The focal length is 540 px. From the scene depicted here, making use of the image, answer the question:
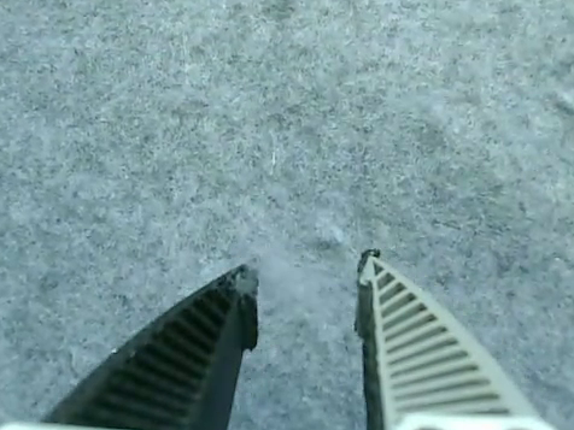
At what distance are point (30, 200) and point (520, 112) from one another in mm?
158

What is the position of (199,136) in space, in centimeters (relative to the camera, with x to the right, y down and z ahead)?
(-2.8, -2.6, 17.6)

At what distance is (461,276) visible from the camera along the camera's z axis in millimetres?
157

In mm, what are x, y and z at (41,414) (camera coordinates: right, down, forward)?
(-73, 60, 167)

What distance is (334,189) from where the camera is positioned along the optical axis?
0.545 feet

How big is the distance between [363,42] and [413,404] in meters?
0.121

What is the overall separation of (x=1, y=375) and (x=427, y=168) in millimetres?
145

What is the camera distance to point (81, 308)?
171mm

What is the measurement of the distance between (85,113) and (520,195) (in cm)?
14.2

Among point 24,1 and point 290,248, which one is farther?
point 24,1

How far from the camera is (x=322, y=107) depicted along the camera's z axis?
0.561ft

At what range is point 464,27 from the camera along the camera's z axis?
0.559 feet

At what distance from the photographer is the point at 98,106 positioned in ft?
0.604

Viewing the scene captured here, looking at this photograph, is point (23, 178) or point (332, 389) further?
point (23, 178)

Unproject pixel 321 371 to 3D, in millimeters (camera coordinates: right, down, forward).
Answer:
(10, 45, 158)

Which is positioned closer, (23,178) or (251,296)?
(251,296)

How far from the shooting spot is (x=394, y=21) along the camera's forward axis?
0.568 feet

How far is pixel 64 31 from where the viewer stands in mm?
192

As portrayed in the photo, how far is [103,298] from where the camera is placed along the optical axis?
0.171 m

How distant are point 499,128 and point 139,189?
11.4 cm

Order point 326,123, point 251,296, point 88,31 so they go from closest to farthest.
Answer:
1. point 251,296
2. point 326,123
3. point 88,31

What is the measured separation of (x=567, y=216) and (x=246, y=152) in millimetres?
96

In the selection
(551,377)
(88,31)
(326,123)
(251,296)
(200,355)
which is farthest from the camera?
(88,31)
